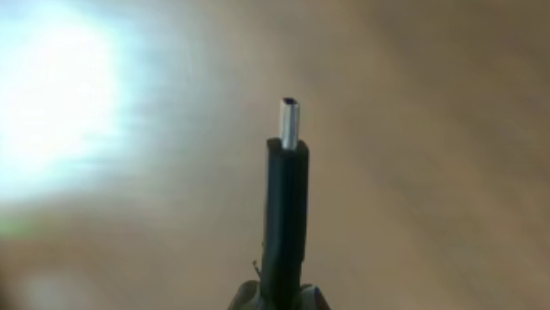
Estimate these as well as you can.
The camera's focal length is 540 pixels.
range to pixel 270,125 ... 30 centimeters
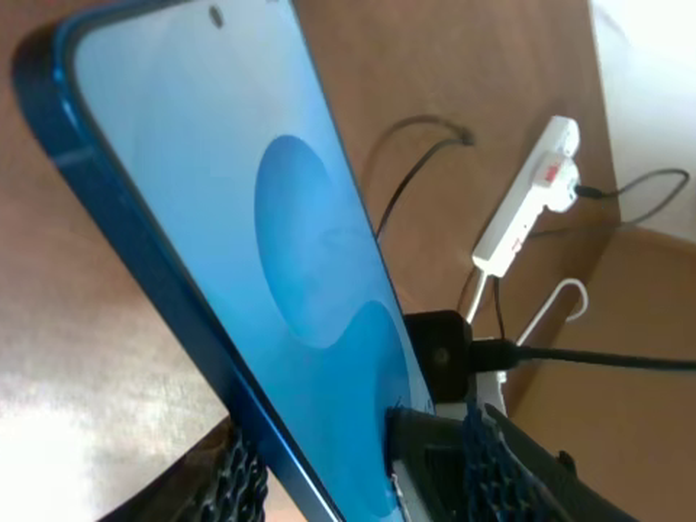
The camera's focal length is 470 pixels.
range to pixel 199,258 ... 7 centimeters
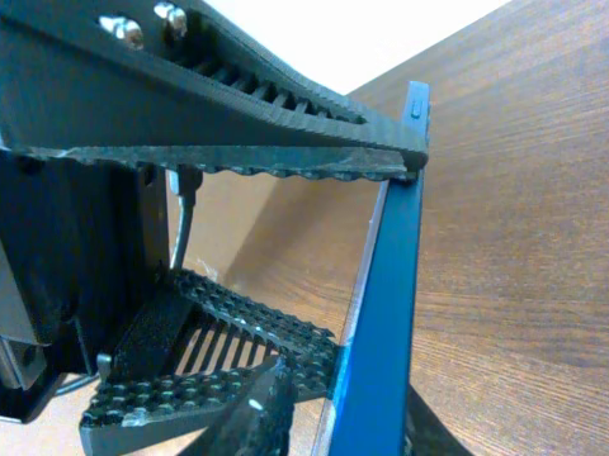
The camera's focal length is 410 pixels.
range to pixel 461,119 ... 43 centimeters
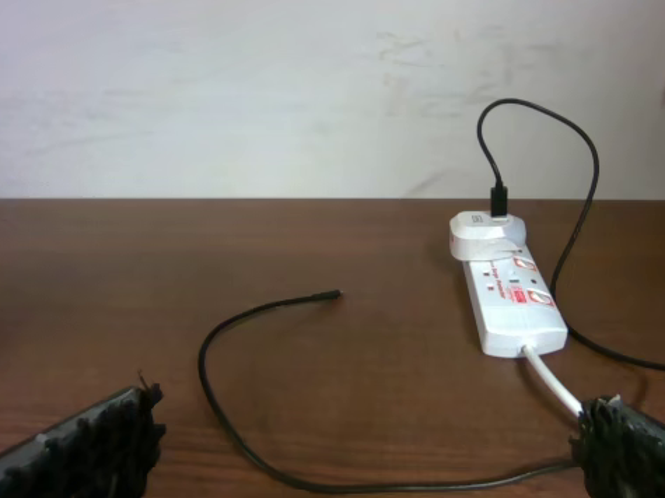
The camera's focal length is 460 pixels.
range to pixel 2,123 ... 65 centimeters
